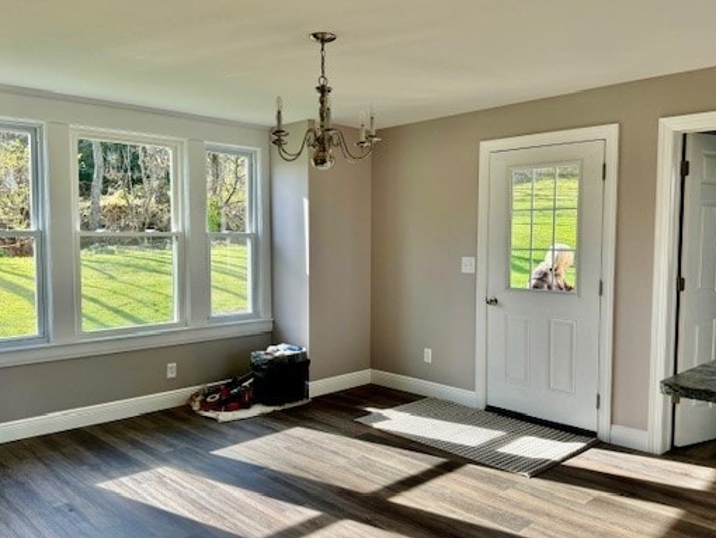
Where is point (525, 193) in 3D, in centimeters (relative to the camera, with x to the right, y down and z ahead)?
(123, -56, 444)

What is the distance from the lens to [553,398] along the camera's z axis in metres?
4.34

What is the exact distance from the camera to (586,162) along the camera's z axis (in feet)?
13.4

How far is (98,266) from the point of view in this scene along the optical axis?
4.48 m

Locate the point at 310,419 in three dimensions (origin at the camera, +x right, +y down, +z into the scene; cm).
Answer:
(-35, 113, 455)

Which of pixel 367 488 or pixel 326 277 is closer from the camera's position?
pixel 367 488

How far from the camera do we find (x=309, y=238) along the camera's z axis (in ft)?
16.7

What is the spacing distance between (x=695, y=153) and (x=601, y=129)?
0.58 metres

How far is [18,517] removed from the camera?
294cm

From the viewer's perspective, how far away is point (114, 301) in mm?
4569

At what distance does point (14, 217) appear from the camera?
161 inches

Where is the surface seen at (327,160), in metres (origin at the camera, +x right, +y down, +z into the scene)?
(-0.15, -0.53, 2.95)

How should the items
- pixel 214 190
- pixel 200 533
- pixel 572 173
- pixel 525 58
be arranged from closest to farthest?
pixel 200 533
pixel 525 58
pixel 572 173
pixel 214 190

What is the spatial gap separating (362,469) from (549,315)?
177 cm

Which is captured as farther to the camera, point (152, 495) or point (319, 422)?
point (319, 422)

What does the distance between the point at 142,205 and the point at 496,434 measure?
124 inches

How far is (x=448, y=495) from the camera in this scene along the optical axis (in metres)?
3.23

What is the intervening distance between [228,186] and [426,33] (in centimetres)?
276

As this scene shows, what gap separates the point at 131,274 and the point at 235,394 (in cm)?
123

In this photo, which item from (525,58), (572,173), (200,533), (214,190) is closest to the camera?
(200,533)

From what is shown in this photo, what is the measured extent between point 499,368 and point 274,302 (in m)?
2.05

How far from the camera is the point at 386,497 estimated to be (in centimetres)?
319
